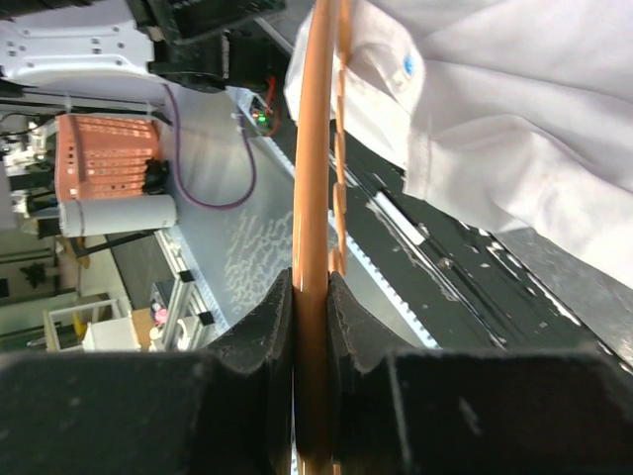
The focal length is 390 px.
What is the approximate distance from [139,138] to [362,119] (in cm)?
63.8

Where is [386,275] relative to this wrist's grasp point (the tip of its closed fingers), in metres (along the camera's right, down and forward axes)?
(0.075, 0.022, 0.258)

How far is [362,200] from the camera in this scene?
16.47 inches

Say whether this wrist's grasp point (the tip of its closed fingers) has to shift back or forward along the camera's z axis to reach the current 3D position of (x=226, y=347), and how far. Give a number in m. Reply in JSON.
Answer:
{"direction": "back", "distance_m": 0.072}

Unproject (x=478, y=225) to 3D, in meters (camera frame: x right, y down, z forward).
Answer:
(0.130, -0.011, 0.310)

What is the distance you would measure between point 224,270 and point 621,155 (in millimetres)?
586

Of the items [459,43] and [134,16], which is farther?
[459,43]

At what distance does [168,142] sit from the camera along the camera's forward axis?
31.96 inches

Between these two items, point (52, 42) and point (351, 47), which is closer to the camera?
point (351, 47)

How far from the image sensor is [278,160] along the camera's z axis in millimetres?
527

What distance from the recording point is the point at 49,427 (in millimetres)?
30

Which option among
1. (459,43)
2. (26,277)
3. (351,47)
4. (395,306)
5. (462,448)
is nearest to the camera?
(462,448)

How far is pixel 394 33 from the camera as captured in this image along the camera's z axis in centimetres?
31.4

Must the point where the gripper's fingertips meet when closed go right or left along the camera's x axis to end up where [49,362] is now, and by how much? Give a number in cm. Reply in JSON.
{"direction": "left", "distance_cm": 2.2}

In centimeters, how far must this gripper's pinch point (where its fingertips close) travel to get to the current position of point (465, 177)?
19.2

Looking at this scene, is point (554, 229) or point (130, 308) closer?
point (554, 229)

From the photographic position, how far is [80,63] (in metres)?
0.424

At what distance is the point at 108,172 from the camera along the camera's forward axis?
31.22 inches

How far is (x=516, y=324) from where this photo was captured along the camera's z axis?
311 millimetres

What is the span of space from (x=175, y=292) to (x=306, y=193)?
764 millimetres

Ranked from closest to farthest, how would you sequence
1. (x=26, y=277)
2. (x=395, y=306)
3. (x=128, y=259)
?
1. (x=395, y=306)
2. (x=128, y=259)
3. (x=26, y=277)

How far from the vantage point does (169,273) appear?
3163mm

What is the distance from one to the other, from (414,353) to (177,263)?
0.880 metres

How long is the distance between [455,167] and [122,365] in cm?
29.2

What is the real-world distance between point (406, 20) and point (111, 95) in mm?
625

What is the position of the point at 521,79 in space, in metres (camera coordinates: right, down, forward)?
(0.139, -0.108, 0.259)

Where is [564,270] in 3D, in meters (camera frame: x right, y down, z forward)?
(0.182, 0.023, 0.281)
